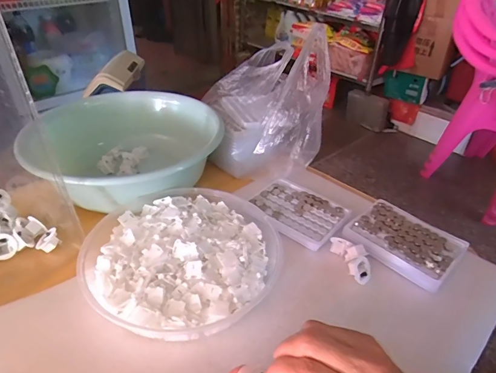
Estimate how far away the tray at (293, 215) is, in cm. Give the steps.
Endpoints: (261, 191), (334, 233)
True size ≈ 12.2 cm
Apparent size = √((334 - 261)² + (233 - 191)²) = 84 px
Focal length ≈ 370 px
Distance from the camera = focal length · true size / apparent size = 370 · 12.2 / 84 = 53.7 cm
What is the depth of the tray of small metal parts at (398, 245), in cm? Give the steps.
Endpoints: (359, 214), (452, 270)
True size ≈ 14.2 cm
Apparent size = √((452 - 359)² + (270 - 214)²) = 109 px
Distance from the camera = focal length · true size / apparent size = 370 · 14.2 / 109 = 48.2 cm
